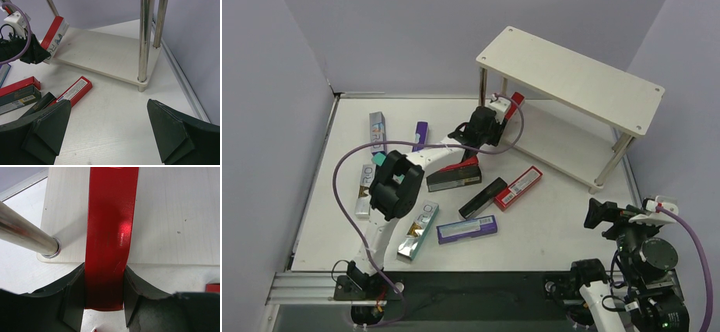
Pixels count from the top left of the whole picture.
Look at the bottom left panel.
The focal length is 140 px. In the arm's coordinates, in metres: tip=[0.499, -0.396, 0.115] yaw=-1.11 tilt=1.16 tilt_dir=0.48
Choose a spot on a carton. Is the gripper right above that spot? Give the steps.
Carton: pixel (111, 235)
Spot straight below the gripper: (104, 266)
Gap right in the picture ≈ 0.009 m
Gap up in the picture ≈ 0.020 m
Picture right, in the arm's axes = (cos(yaw), sin(yaw)) = (cos(-1.11), sin(-1.11)) = (0.445, -0.896)
Picture up, in the arm's axes = (-sin(yaw), cos(yaw)) = (0.896, 0.445)
Move = gap right × picture right + gap up × picture up = 0.009 × (0.445, -0.896) + 0.020 × (0.896, 0.445) = (0.022, 0.001) m
Goal = tip + move = (0.499, -0.396) + (0.022, 0.001) = (0.521, -0.395) m
Length of the move = √(0.022² + 0.001²) = 0.022 m
Lined up (within 0.02 m)? 0.022 ≥ 0.02, so no
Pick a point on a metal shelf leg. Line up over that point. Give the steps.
Metal shelf leg: pixel (24, 234)
Spot straight below the gripper: (104, 266)
Gap right in the picture ≈ -0.069 m
Gap up in the picture ≈ 0.022 m
Picture right, in the arm's axes = (cos(yaw), sin(yaw)) = (cos(-1.11), sin(-1.11)) = (0.445, -0.896)
Picture up, in the arm's axes = (-sin(yaw), cos(yaw)) = (0.896, 0.445)
Move = gap right × picture right + gap up × picture up = -0.069 × (0.445, -0.896) + 0.022 × (0.896, 0.445) = (-0.011, 0.072) m
Goal = tip + move = (0.499, -0.396) + (-0.011, 0.072) = (0.488, -0.324) m
Length of the move = √((-0.011)² + 0.072²) = 0.073 m
Lined up before moving (within 0.02 m)? 0.073 ≥ 0.02, so no
